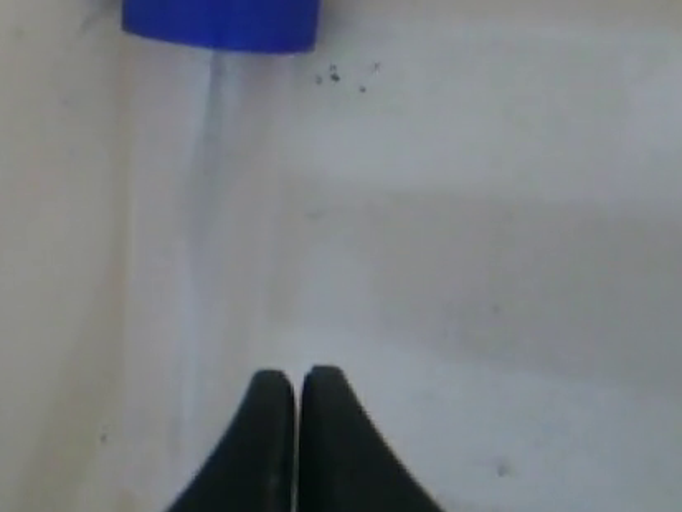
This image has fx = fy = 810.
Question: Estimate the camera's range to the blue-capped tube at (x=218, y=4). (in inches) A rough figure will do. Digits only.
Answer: 5

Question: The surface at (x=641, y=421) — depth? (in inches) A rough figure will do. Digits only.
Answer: 6

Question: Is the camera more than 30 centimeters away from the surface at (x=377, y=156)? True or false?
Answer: false

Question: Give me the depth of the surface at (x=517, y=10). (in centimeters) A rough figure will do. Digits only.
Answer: 14

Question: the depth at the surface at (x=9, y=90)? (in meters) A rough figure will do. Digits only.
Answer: 0.12

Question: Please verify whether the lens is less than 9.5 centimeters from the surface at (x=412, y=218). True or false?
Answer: false

